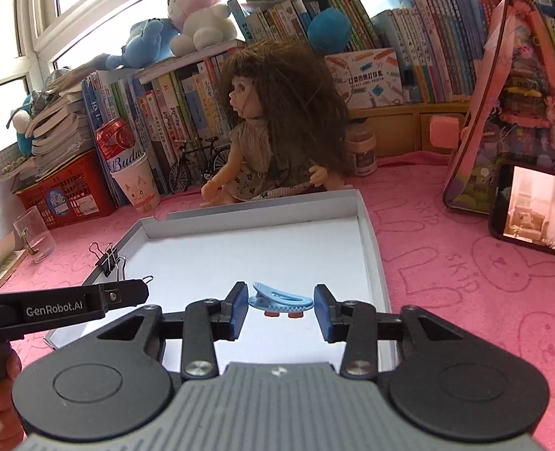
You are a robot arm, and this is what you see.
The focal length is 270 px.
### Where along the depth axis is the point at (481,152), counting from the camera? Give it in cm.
about 22.6 cm

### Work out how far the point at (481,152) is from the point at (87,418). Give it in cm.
about 33.7 cm

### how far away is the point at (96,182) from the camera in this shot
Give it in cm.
about 50.3 cm

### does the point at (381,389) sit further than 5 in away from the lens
no

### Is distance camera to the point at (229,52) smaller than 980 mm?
yes

